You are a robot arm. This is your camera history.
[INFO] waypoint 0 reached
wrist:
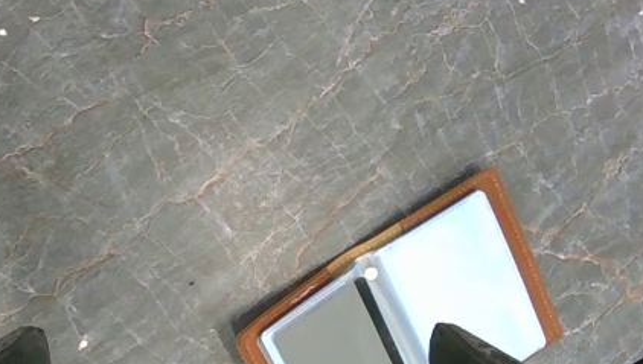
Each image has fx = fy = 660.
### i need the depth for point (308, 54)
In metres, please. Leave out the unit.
0.31

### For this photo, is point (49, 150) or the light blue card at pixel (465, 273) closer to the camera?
point (49, 150)

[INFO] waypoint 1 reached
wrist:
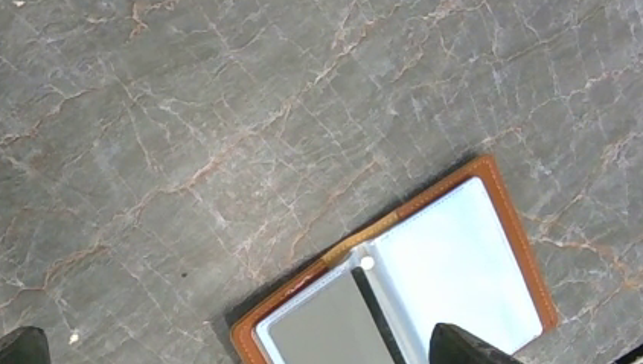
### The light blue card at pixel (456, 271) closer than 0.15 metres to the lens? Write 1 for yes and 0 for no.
0

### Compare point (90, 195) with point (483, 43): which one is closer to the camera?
point (90, 195)

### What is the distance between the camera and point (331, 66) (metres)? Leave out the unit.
0.31

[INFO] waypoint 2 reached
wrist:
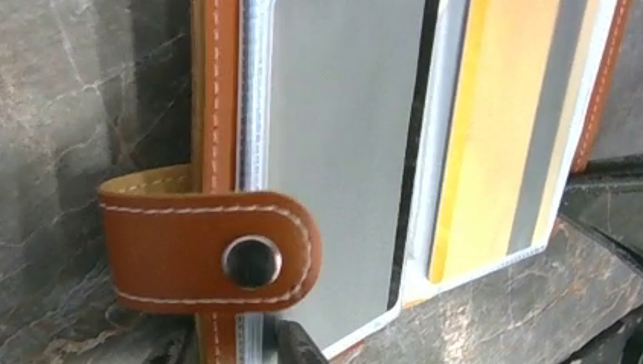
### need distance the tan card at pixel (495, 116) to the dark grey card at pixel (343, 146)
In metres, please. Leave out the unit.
0.06

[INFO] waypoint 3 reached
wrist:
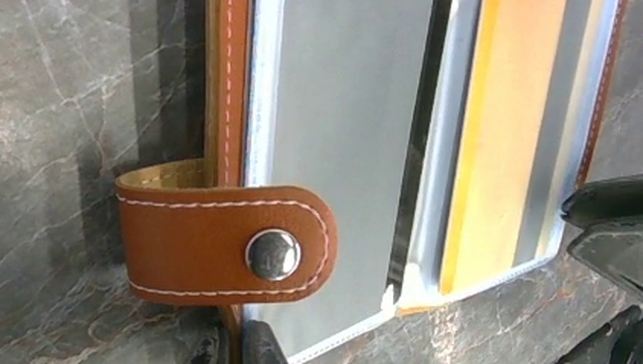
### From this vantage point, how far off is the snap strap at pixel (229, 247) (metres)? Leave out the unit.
0.12

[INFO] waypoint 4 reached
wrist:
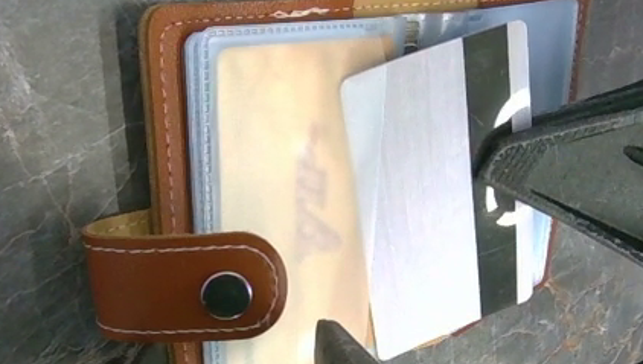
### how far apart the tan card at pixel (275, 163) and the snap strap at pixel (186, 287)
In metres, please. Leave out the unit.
0.04

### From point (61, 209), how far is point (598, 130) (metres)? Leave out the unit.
0.13

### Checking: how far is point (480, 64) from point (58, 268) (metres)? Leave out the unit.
0.12

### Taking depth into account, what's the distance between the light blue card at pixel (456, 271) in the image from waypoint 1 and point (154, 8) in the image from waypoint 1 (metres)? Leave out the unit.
0.19

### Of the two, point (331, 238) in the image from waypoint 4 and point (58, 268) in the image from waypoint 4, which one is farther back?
point (331, 238) in the image from waypoint 4

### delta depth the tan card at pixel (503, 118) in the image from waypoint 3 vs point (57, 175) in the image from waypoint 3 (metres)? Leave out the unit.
0.07

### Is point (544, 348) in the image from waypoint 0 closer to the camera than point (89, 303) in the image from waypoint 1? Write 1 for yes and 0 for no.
0

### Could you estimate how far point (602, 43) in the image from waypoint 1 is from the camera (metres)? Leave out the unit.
0.37

